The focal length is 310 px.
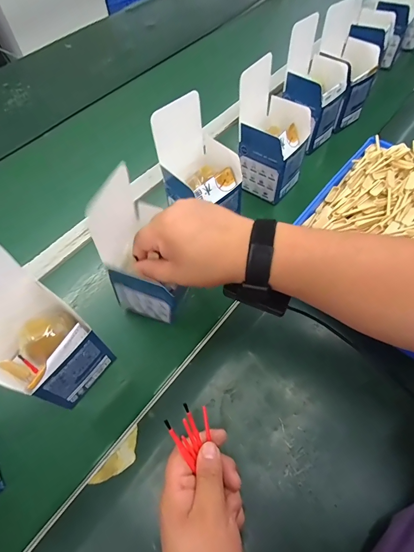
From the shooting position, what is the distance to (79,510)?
33.9 centimetres

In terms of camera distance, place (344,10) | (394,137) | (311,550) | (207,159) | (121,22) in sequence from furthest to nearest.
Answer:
1. (121,22)
2. (394,137)
3. (344,10)
4. (207,159)
5. (311,550)

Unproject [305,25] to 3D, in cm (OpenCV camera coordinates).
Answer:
(15.8, -39.9, 50.3)

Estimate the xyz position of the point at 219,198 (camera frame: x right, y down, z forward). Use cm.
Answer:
(1.8, -10.7, 43.5)

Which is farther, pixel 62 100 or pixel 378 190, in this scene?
pixel 62 100

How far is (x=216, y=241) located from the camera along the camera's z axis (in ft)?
0.92

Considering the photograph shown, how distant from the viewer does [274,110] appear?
502mm

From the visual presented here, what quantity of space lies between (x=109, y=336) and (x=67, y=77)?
26.18 inches

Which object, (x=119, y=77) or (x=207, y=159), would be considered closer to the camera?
(x=207, y=159)

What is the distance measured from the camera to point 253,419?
35.9cm

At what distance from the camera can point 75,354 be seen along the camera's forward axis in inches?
12.77

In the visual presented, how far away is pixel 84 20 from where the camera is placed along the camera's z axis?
1858mm

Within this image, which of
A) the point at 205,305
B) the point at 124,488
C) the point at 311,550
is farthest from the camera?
the point at 205,305

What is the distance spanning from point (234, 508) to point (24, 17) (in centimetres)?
227.6

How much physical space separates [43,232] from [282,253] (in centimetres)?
57.0

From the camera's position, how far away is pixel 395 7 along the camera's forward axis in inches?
26.48

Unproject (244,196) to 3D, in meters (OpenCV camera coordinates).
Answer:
(0.066, -0.143, 0.561)

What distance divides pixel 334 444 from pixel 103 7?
2477 mm

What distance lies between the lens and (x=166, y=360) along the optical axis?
0.52 meters

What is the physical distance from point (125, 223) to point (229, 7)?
42.97 inches

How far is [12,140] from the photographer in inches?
25.34

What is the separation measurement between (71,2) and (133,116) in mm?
1630

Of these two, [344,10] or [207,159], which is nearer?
[207,159]
